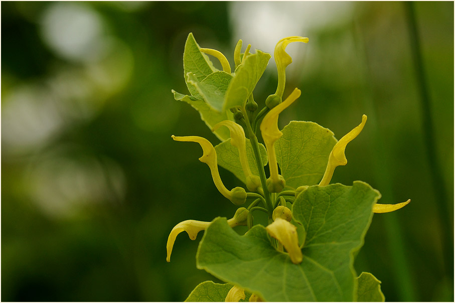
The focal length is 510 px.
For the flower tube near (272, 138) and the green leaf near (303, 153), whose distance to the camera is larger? green leaf
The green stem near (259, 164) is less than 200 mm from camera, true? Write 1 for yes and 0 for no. 1
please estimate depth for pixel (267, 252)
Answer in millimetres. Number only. 127
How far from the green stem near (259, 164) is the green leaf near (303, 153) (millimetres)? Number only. 28
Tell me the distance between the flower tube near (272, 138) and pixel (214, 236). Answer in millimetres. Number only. 31
